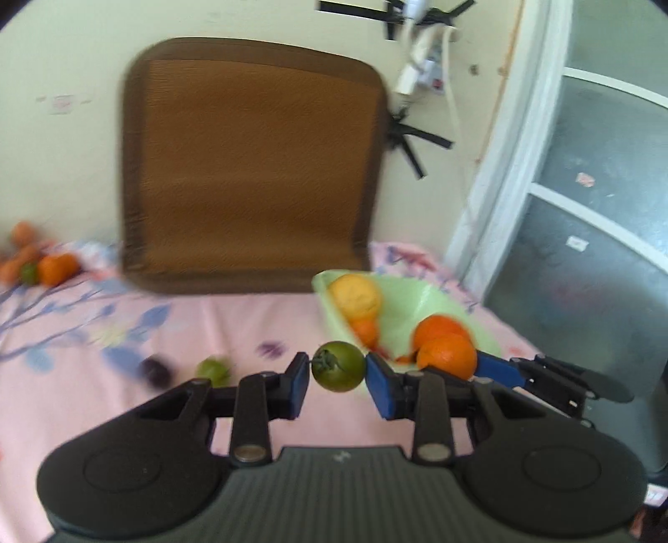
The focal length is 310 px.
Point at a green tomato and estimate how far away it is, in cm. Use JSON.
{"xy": [339, 365], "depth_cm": 13.9}
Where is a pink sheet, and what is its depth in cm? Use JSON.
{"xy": [234, 326], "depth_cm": 30.2}
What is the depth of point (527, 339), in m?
0.536
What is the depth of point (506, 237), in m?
0.553
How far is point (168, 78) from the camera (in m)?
0.266
